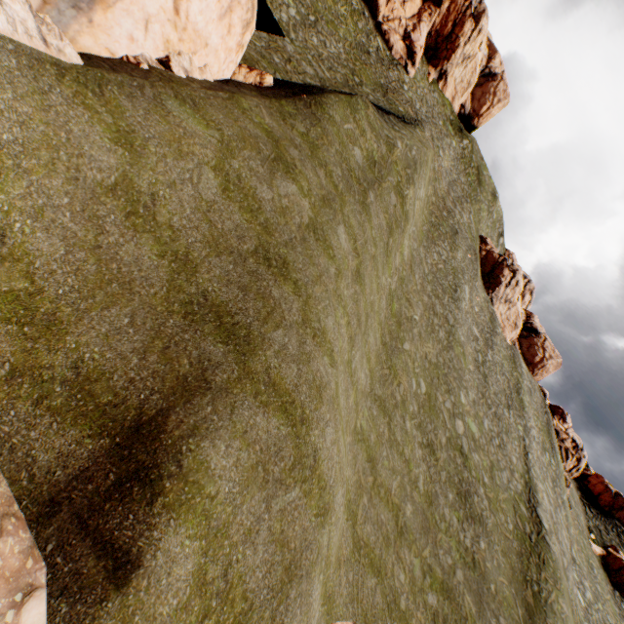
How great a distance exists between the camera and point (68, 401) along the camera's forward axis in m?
6.63

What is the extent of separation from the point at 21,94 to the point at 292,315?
8.57 m

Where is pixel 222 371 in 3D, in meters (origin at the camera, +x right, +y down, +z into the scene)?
(-2.45, 1.65, 8.58)

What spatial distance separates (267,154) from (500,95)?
6713cm

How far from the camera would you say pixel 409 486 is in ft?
60.7

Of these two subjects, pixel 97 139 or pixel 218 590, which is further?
pixel 97 139

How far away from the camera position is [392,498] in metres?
16.7

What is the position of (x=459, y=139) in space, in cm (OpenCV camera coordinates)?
(2554, -2975, 5394)

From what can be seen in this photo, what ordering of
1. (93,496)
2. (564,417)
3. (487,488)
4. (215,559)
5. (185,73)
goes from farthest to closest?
(564,417) → (487,488) → (185,73) → (215,559) → (93,496)

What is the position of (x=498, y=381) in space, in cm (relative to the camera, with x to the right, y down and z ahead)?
(2218, 828, 3706)

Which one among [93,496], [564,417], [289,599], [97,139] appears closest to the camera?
[93,496]

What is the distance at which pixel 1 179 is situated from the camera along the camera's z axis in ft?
21.2

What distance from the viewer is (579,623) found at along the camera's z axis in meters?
27.4

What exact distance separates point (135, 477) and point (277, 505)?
3913mm

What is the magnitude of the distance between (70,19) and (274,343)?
35.6 ft

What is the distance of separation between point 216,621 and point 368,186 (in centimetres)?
2036

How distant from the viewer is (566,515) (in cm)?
3803

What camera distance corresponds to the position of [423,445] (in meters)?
21.4

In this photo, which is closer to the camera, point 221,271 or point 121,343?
point 121,343

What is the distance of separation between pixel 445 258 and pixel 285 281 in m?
29.6

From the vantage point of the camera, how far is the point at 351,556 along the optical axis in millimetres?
12812

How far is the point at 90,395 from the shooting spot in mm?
6867
